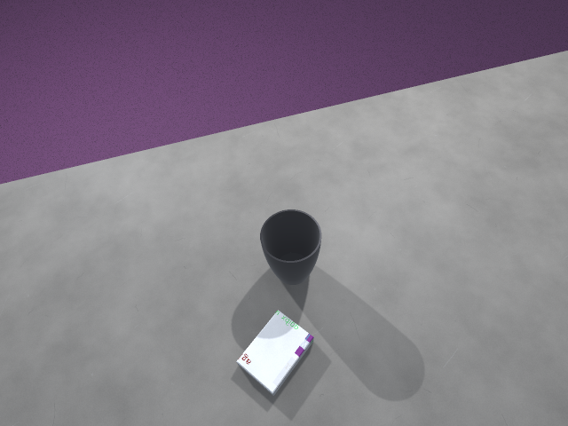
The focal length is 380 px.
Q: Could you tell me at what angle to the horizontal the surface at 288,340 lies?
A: 0°
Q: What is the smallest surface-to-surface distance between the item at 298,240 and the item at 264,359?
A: 3 cm
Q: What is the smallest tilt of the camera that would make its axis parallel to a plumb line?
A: 34°
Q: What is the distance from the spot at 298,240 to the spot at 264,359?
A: 11 cm
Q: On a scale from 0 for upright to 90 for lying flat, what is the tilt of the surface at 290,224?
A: 5°
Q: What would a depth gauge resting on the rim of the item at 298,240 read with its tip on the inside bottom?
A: 6 cm
